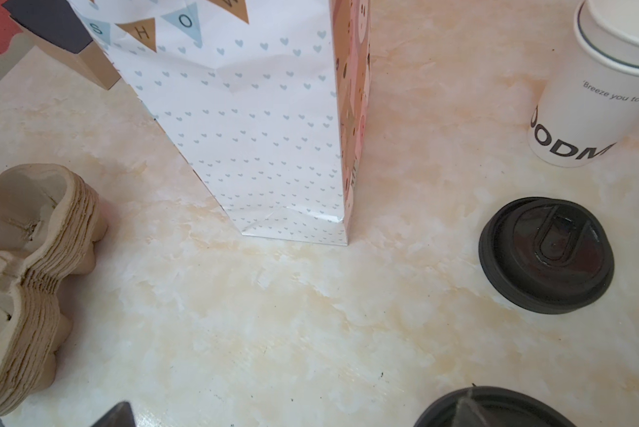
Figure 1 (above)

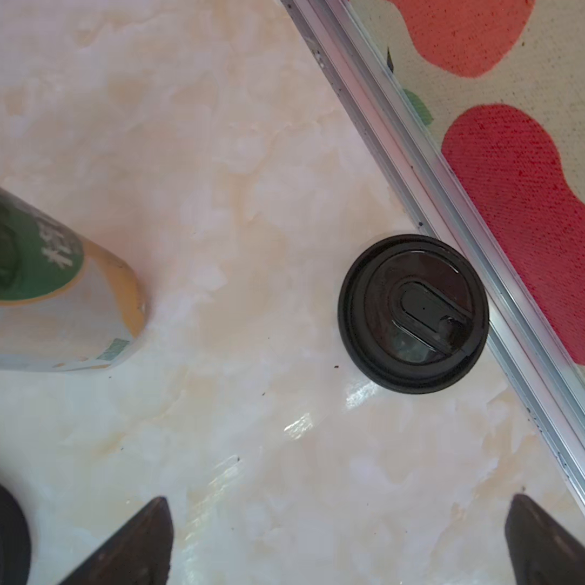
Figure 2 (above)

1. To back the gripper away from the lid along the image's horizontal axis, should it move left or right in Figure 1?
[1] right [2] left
2
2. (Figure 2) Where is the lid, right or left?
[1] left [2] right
2
